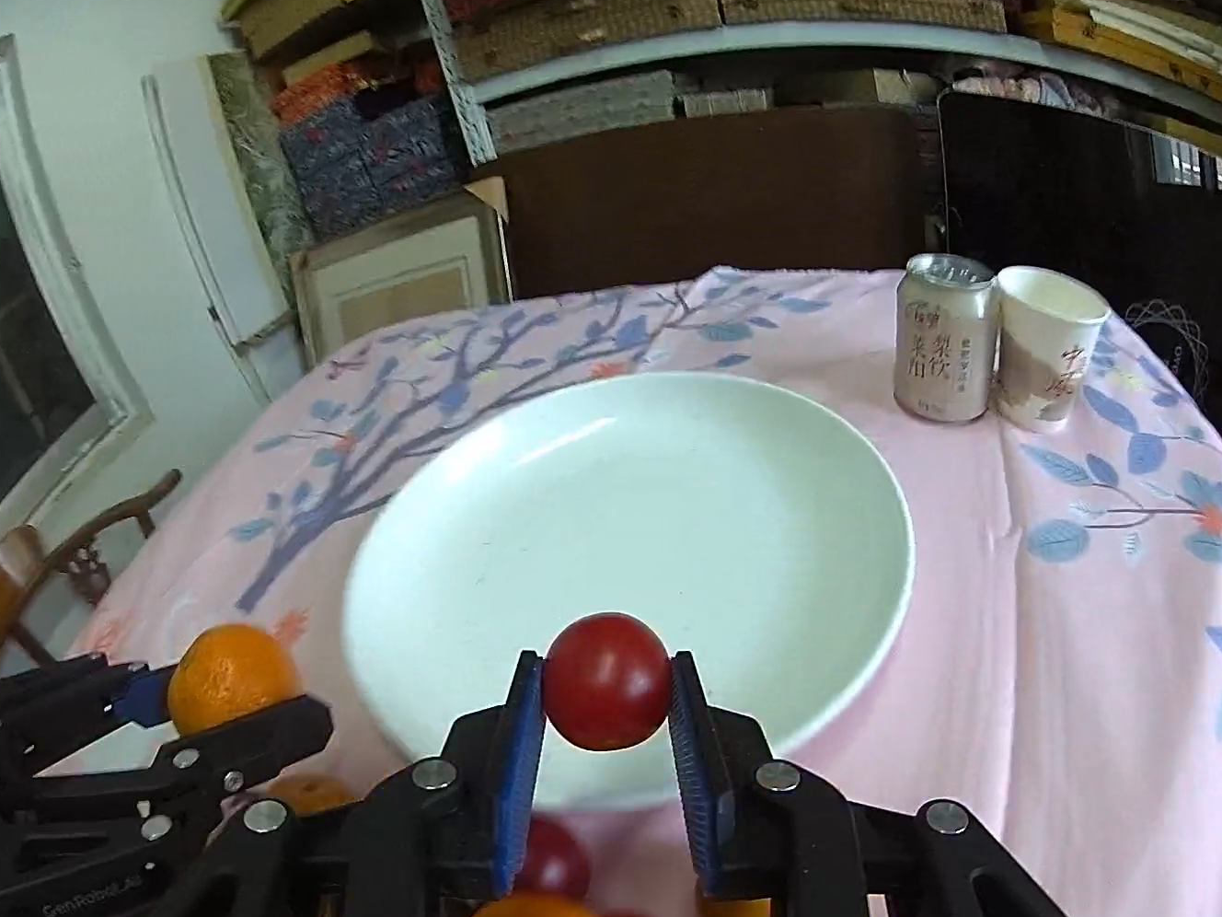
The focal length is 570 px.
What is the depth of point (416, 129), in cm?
104.1
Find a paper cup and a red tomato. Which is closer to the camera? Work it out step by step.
Paper cup: pixel (1052, 315), depth: about 21.6 cm
Red tomato: pixel (606, 672), depth: about 10.9 cm
Comparison: 10.9 < 21.6
Closer: red tomato
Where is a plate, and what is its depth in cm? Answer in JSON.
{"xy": [720, 510], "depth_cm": 28.1}
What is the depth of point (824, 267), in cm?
93.1
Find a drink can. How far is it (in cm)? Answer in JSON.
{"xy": [944, 298], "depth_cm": 25.2}
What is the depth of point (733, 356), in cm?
39.4
